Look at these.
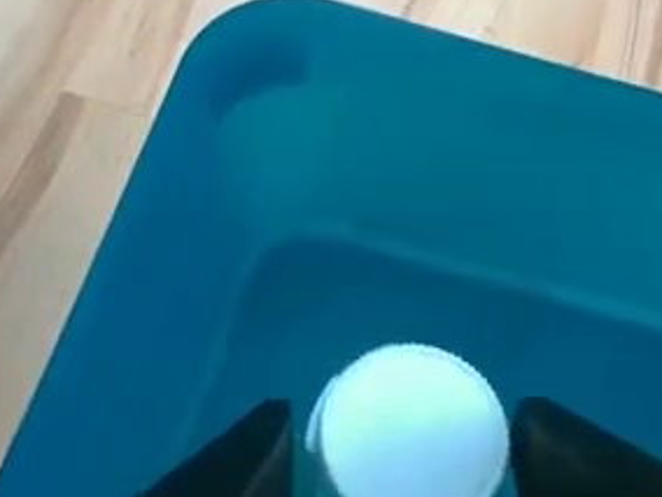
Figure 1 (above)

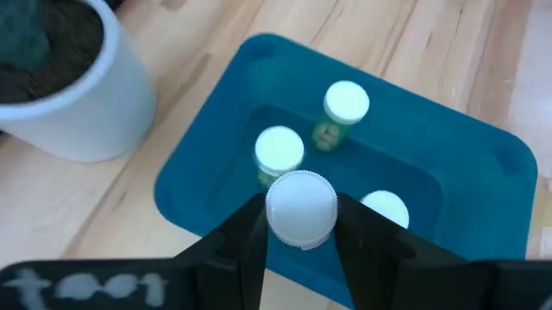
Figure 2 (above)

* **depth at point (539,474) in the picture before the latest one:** 4 in
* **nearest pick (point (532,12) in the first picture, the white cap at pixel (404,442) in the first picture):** the white cap at pixel (404,442) in the first picture
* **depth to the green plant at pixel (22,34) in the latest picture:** 6 in
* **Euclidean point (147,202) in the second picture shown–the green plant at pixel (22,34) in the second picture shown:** 5 in
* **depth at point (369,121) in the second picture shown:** 8 in
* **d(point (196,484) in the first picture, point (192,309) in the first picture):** 3 in
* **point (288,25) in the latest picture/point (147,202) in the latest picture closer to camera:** point (147,202) in the latest picture
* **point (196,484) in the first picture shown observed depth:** 3 in
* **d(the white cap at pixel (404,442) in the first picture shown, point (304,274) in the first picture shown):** 3 in
